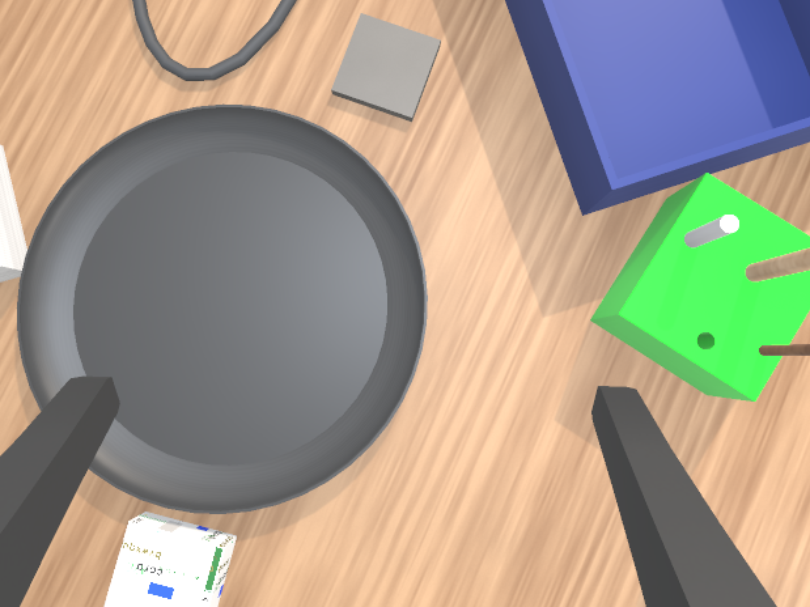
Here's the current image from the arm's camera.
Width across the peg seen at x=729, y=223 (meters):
0.008 m
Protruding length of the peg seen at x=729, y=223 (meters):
0.034 m
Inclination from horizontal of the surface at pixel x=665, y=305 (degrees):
0 degrees
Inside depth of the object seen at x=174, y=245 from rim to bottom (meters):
0.013 m
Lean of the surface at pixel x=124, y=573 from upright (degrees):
90 degrees
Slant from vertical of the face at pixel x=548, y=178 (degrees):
90 degrees
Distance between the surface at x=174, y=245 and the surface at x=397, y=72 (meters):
0.148 m
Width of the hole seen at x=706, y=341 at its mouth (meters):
0.008 m
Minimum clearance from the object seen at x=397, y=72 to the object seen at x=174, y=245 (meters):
0.024 m
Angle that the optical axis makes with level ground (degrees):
85 degrees
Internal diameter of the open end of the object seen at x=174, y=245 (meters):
0.201 m
